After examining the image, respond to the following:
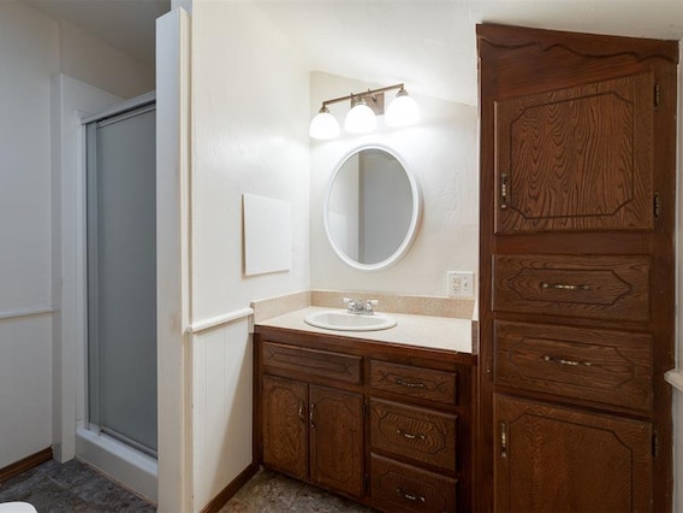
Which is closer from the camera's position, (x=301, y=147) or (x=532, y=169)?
(x=532, y=169)

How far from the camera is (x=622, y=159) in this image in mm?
1040

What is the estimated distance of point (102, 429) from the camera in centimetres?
186

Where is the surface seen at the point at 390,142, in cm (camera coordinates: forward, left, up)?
(199, -27, 64)

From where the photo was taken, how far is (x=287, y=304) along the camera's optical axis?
6.42 ft

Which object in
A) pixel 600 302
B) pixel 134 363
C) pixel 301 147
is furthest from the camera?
pixel 301 147

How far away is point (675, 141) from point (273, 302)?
5.32ft

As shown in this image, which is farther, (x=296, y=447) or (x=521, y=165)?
(x=296, y=447)

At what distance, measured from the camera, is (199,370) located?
139 centimetres

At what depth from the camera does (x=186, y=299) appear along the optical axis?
1.34 m

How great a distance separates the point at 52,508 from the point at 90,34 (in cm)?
248

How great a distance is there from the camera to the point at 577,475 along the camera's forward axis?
111 centimetres

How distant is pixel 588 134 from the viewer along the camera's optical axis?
1070 millimetres

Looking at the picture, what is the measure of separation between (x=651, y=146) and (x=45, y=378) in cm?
276

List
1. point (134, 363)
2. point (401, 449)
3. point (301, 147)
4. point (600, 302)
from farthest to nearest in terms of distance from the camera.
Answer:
point (301, 147)
point (134, 363)
point (401, 449)
point (600, 302)

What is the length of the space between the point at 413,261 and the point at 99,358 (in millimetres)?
1810

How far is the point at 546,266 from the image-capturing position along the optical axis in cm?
113

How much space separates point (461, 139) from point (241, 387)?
5.40 ft

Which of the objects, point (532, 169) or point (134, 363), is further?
point (134, 363)

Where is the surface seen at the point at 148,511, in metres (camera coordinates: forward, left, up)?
(1.52, 0.85, -1.12)

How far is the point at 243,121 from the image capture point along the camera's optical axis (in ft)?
5.33

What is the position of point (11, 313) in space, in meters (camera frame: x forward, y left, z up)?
(1.69, 1.65, -0.28)

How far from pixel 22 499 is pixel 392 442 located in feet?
5.58
